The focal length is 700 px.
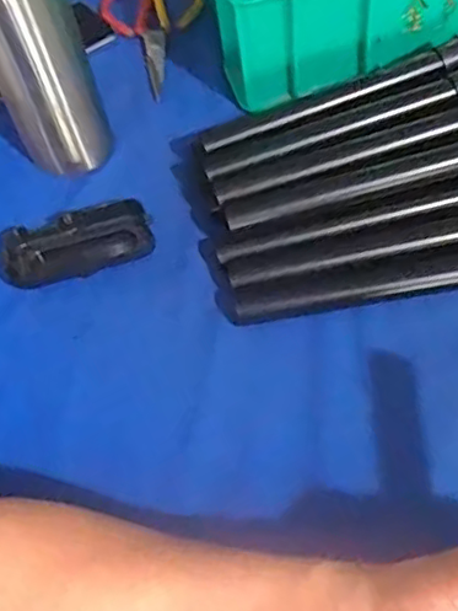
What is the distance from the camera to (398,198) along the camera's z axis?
1.696 feet

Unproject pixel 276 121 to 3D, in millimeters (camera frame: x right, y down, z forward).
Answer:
(39, -150, 555)

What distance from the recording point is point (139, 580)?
1.229ft

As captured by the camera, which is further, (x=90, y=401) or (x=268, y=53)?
(x=268, y=53)

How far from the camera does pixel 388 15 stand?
0.564 m

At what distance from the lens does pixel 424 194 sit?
1.700ft

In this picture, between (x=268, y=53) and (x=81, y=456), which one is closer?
(x=81, y=456)

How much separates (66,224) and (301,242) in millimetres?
183

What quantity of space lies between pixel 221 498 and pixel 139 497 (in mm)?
53

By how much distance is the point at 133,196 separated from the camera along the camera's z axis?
22.12 inches

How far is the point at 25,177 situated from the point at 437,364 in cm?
36.8

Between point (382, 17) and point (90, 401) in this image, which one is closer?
point (90, 401)

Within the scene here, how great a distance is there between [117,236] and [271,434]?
20.4 centimetres

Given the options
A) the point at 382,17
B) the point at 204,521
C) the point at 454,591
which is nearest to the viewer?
the point at 454,591

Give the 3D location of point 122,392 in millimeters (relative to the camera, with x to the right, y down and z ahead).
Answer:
(-73, 59, 501)

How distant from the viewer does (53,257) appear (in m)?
0.559

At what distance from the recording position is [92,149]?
58.8cm

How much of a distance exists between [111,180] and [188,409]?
0.706ft

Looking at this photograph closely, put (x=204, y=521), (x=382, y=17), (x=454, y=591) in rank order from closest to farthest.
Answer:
(x=454, y=591) < (x=204, y=521) < (x=382, y=17)

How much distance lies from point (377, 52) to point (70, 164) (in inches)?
11.15

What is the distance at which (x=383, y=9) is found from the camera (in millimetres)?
556

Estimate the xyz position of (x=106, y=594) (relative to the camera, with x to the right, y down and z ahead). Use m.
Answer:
(-0.061, 0.144, 0.371)

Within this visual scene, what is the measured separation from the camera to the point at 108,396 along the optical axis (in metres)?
0.501
